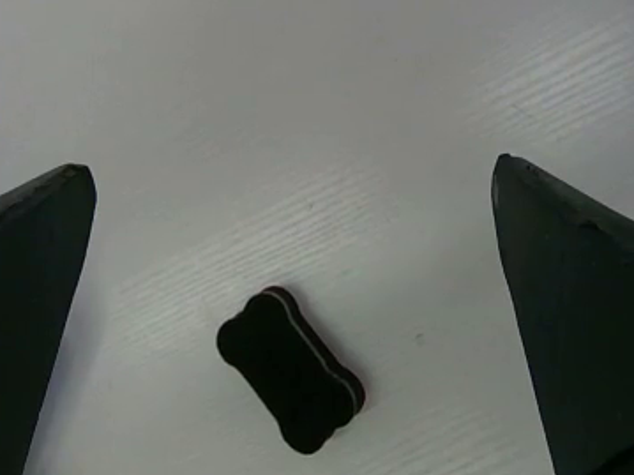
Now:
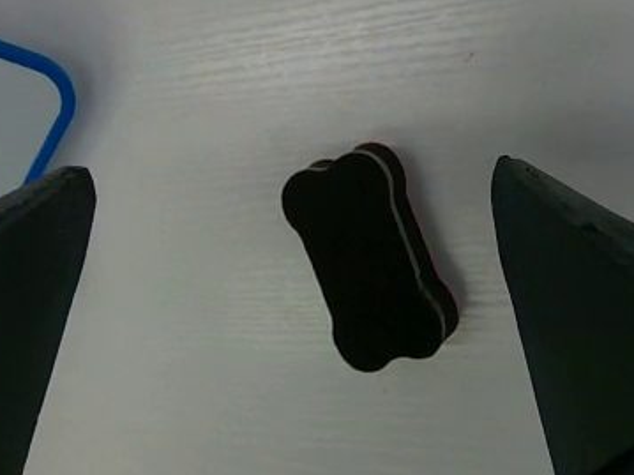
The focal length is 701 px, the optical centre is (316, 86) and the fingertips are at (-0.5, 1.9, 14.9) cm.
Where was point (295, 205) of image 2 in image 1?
[228, 346]
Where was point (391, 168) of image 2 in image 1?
[285, 299]
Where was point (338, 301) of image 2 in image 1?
[276, 402]
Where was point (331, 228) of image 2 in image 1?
[258, 353]
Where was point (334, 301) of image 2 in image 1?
[273, 403]
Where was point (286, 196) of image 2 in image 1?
[220, 342]
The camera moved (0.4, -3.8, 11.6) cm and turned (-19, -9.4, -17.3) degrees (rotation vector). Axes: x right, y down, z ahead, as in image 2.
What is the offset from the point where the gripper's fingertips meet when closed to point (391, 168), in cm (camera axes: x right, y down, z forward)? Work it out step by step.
Match in image 1: (285, 299)
Lens distortion: small
With the camera's turn undone = (285, 299) rotated by (19, 9.4, 17.3) degrees = (373, 62)
Parallax in y = 62 - 168 = -106 px
Pixels from centre = 62 - 86 = -24 px
Depth = (focal length × move down - pixels from centre × move ahead) / parallax = (701 × (-3.8) - (-24) × 11.6) / (-106) = (-2663.8 - (-278.4)) / (-106) = -2385.4 / (-106) = 22.5 cm
Right of the camera = (x - centre x) × depth / focal length = (391 - 316) × 22.5 / 701 = 2.4 cm
Down from the camera = (y - centre y) × depth / focal length = (168 - 86) × 22.5 / 701 = 2.6 cm
From the fingertips = (right, down, depth) - fingertips = (2.4, 2.6, 22.5) - (-0.5, 1.9, 14.9) = (2.9, 0.7, 7.6) cm
Is that point where the fingertips would close? no
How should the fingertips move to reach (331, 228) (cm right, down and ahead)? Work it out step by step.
Match in image 1: (258, 353)
Lens distortion: small
With the camera's turn undone = (258, 353) rotated by (19, 9.4, 17.3) degrees = (335, 101)
Parallax in y = 101 - 228 = -127 px
Pixels from centre = 101 - 86 = 15 px
Depth = (focal length × move down - pixels from centre × move ahead) / parallax = (701 × (-3.8) - 15 × 11.6) / (-127) = (-2663.8 - 174) / (-127) = -2837.8 / (-127) = 22.3 cm
Right of the camera = (x - centre x) × depth / focal length = (331 - 316) × 22.3 / 701 = 0.5 cm
Down from the camera = (y - centre y) × depth / focal length = (228 - 86) × 22.3 / 701 = 4.5 cm
From the fingertips = (right, down, depth) - fingertips = (0.5, 4.5, 22.3) - (-0.5, 1.9, 14.9) = (1.0, 2.6, 7.4) cm
Is that point where the fingertips would close? no
